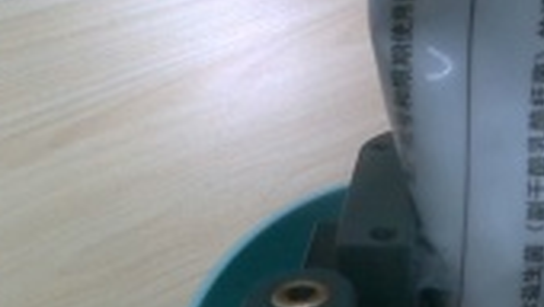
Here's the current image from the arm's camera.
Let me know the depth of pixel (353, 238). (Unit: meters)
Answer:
About 0.08 m.
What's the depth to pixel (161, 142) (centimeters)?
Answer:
About 29 cm.
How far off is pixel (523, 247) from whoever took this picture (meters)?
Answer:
About 0.08 m.
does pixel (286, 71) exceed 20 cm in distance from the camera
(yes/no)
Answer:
Yes.
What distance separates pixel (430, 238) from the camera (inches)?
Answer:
About 3 in.
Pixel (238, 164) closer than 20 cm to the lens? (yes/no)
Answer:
No.
